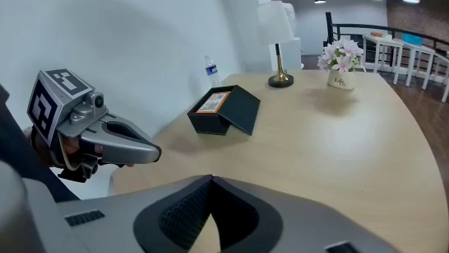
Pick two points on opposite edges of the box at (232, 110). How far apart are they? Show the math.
Actual size ≈ 24.6 cm
Opposite edges: (189, 110), (257, 110)
Apparent size = 257 - 189 = 68 px
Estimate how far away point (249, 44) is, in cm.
101.6
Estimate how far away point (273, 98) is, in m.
0.503
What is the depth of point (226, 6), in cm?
84.1
